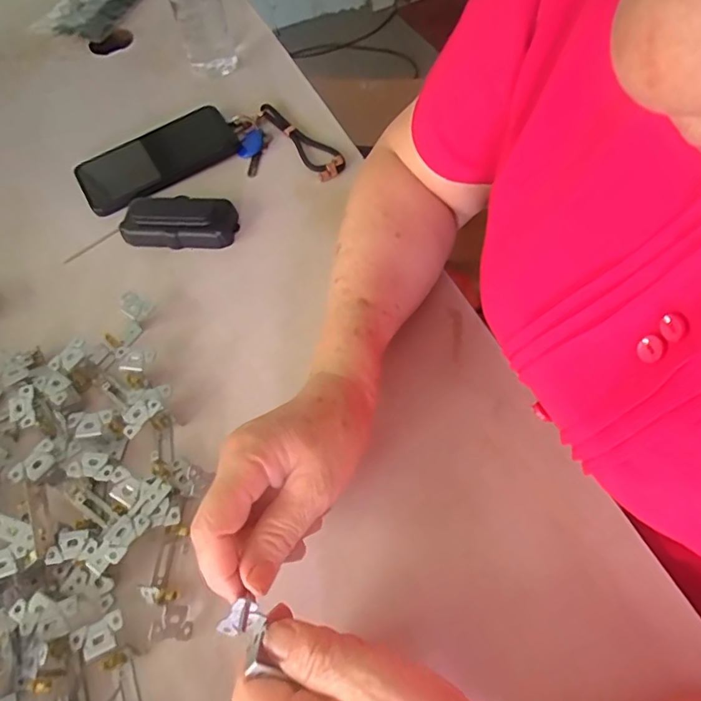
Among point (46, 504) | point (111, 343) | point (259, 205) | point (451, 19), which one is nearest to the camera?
point (46, 504)

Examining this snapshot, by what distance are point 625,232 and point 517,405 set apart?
176 millimetres

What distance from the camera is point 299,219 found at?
47.8 centimetres

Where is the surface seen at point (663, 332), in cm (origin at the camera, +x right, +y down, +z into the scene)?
(14.0, -0.8, 21.9)

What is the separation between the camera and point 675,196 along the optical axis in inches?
8.25

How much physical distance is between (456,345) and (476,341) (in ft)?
0.059

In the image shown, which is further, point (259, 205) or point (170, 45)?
point (170, 45)

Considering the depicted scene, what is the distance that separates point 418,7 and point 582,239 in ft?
7.590

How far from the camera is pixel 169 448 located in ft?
1.244

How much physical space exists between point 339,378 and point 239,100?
0.473 meters

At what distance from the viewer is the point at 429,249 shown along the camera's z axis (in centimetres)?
38.8

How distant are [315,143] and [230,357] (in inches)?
10.42

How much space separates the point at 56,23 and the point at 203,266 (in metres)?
0.515

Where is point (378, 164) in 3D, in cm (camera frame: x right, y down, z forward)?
(2.3, -15.2, 40.4)

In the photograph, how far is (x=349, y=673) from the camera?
22.3 centimetres

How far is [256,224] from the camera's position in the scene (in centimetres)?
48.0

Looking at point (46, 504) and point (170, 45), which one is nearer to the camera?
point (46, 504)

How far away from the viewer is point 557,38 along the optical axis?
0.233 metres

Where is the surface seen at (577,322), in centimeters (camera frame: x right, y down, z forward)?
(11.4, -1.4, 24.7)

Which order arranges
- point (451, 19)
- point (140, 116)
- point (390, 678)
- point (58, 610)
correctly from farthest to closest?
point (451, 19) → point (140, 116) → point (58, 610) → point (390, 678)

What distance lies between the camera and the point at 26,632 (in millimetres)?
300

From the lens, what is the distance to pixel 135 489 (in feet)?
1.120

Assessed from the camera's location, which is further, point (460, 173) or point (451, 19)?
point (451, 19)
